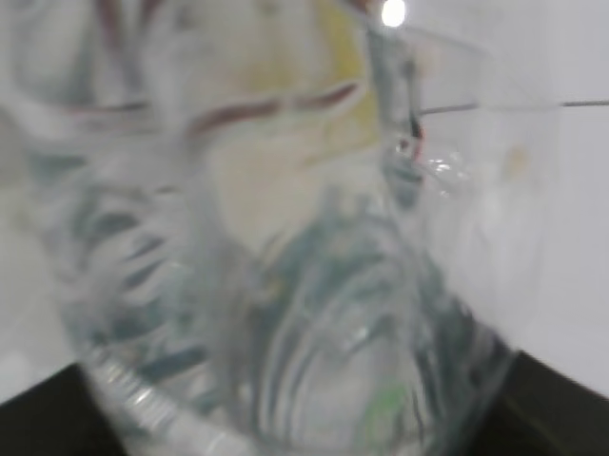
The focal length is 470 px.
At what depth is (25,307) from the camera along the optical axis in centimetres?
19.2

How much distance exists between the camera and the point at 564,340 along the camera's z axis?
335 mm

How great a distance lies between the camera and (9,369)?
187 millimetres

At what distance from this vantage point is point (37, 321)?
0.20 metres

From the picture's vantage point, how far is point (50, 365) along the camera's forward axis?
202mm

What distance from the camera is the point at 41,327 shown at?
0.20m
